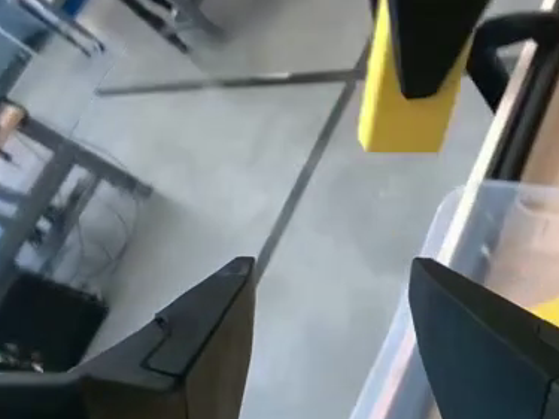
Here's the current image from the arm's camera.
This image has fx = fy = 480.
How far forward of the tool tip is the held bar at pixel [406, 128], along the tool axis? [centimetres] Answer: About 7.0 centimetres.
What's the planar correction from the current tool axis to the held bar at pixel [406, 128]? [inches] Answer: 1.1 inches to the right / 0.8 inches up.
